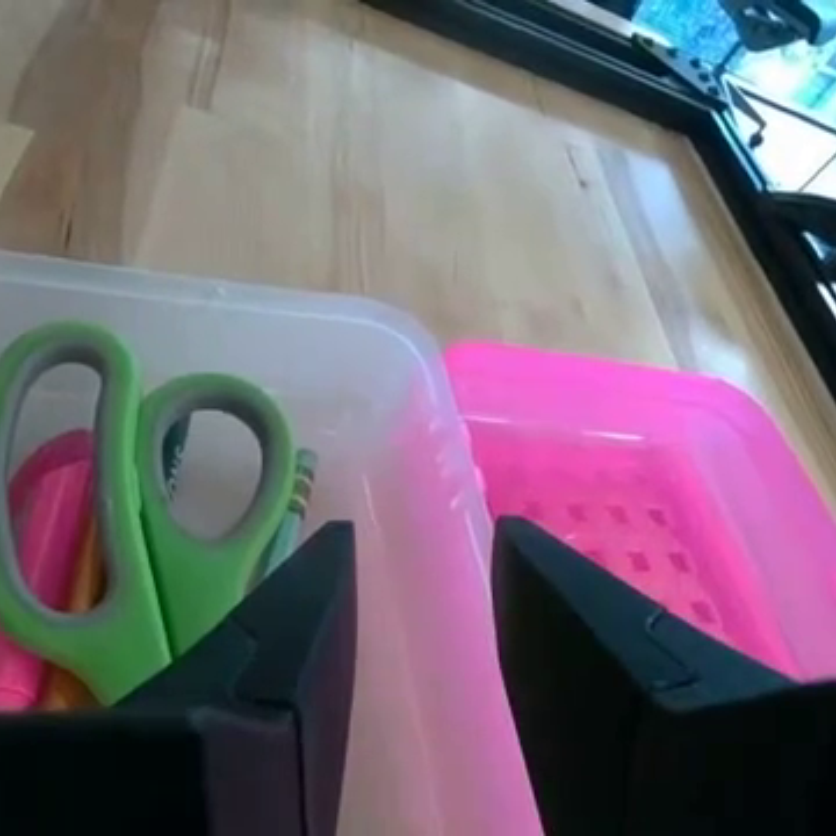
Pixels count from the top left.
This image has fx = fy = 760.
How far away from the fingertips is the green-handled scissors seen at [138, 523]?
around 6.8 cm
I need to know whether the pink marker seen at [56, 537] is less than 4.9 cm from the hand's fingertips. Return a boolean.
false
